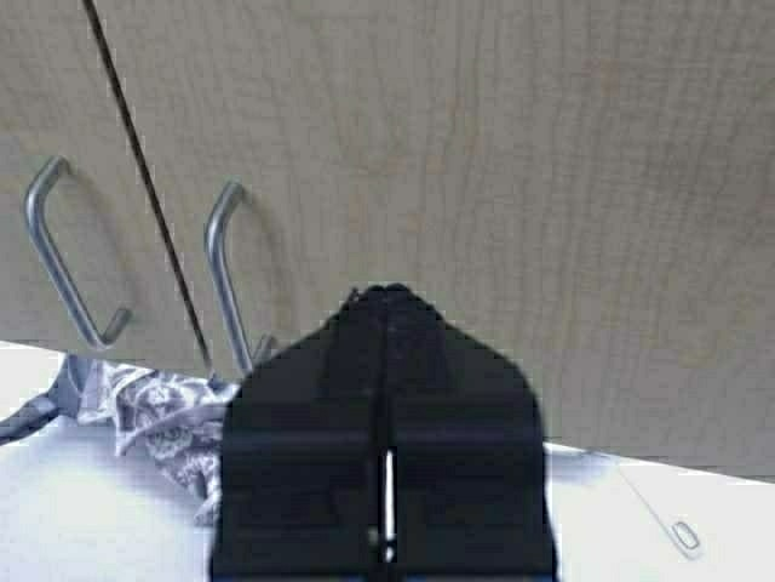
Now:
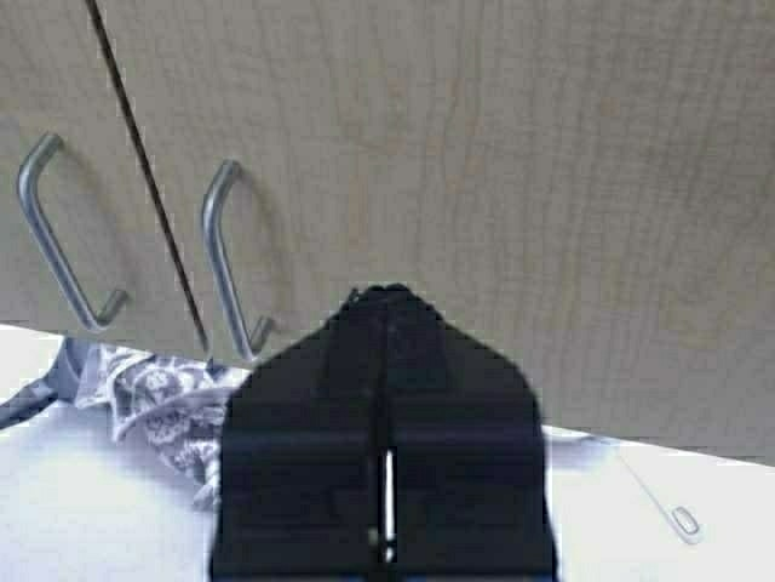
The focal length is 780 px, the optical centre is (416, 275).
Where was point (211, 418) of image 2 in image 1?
[212, 433]
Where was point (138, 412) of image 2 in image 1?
[140, 427]
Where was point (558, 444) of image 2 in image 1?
[559, 457]
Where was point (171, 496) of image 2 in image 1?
[172, 513]
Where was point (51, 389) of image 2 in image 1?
[53, 405]
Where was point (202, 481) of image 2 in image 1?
[204, 497]
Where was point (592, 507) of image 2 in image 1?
[593, 522]
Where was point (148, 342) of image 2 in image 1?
[151, 360]
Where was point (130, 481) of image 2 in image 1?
[131, 498]
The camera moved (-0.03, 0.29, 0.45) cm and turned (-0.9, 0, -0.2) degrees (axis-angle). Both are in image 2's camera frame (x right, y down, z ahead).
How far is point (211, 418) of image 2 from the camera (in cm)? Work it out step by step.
In image 1: (212, 433)
Lens distortion: small
Without the rotation = (212, 433) rotated by (0.9, 0, 0.2) degrees = (212, 420)
Shift in y = 420 - 418 = 2 px, too small to triangulate
Depth: about 74.4 cm
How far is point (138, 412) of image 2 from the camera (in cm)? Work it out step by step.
In image 1: (140, 427)
Lens distortion: small
Without the rotation = (140, 427) rotated by (0.9, 0, 0.2) degrees = (140, 413)
Shift in x = 140 - 138 = 2 px, too small to triangulate
Depth: about 72.4 cm
